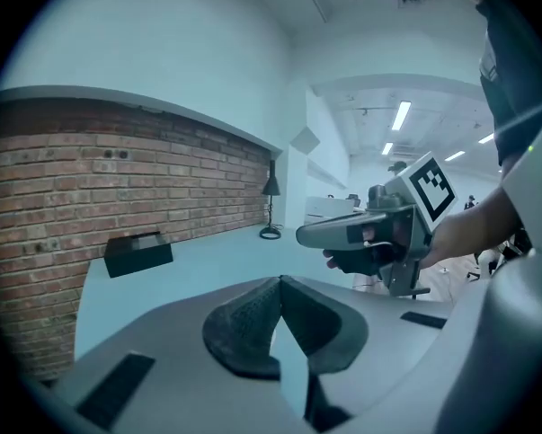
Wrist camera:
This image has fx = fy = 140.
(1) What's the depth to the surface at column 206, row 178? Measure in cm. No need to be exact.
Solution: Roughly 76 cm.
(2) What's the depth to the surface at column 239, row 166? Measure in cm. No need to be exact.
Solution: Roughly 94 cm.
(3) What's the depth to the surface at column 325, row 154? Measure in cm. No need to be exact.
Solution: Roughly 210 cm.
